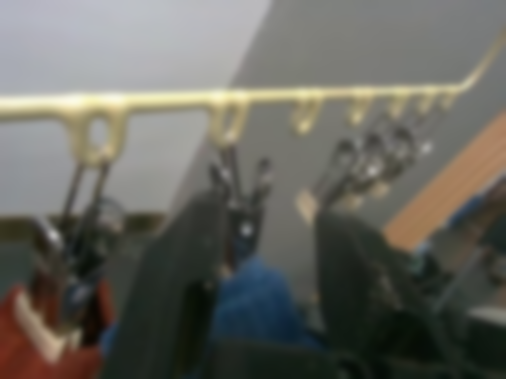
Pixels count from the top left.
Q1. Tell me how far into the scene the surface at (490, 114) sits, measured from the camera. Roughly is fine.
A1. Close to 41 centimetres.

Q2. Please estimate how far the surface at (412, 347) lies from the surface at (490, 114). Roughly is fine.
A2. Best guess: 45 centimetres.

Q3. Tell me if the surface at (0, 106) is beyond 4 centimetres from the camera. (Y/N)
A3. Y

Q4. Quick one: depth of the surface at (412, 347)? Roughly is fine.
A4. Maybe 6 centimetres.

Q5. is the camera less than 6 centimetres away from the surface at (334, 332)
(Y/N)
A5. N

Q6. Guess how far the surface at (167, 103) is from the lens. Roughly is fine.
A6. Depth: 10 centimetres.

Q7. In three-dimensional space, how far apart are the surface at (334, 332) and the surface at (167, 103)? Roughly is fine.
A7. Somewhere around 7 centimetres.

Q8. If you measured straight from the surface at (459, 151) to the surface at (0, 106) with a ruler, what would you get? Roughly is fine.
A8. That's roughly 49 centimetres.

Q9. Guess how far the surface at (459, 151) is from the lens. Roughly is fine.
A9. Depth: 44 centimetres.

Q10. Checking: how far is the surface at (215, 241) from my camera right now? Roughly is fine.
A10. I'd say 7 centimetres.

